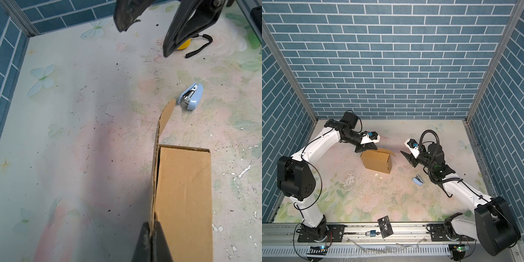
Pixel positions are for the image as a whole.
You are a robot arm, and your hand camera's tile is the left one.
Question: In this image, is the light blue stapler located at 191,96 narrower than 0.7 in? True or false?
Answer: false

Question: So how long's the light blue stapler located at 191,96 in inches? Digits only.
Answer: 2.2

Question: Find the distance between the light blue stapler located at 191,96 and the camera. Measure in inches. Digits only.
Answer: 12.6

